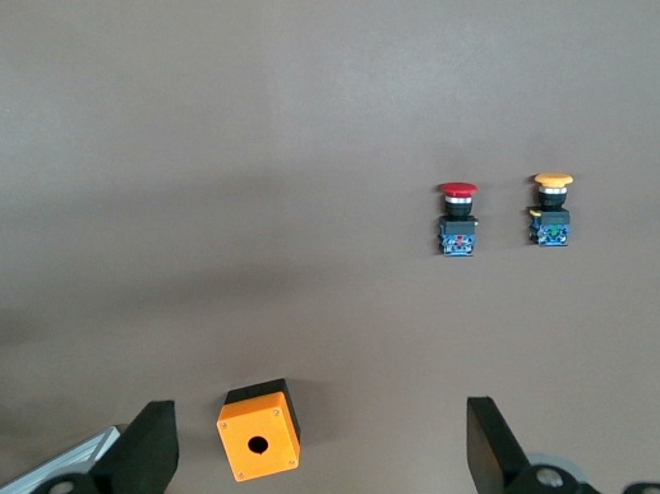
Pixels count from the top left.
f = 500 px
With the gripper as reference, the red-capped button sits to the right.
In the tool frame, the up-or-down offset from the tool line to the red-capped button is 5.9 centimetres up.
In the pointing direction, the distance still to close between the jaws and the red-capped button is 37.1 centimetres.
